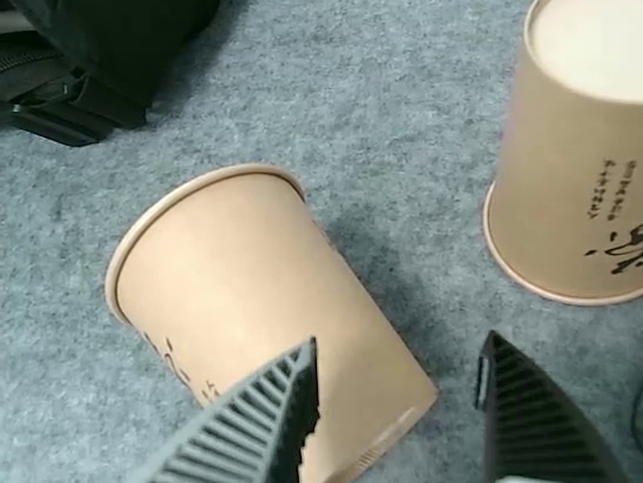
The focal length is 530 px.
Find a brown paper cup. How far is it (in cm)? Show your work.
Pixel: (228, 275)
Edges: (196, 398), (342, 260)
Apparent size = √((342 − 196)² + (398 − 260)²) = 201 px
Physical size ≈ 6.0 cm
Distance = focal length × physical size ÷ apparent size = 530 × 6.0 ÷ 201 = 15.8 cm
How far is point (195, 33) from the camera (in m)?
0.311
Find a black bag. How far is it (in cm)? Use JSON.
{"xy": [89, 44], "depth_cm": 23.6}
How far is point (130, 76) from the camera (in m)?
0.260
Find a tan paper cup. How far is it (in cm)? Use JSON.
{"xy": [608, 155], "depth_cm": 13.5}
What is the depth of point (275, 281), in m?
0.151
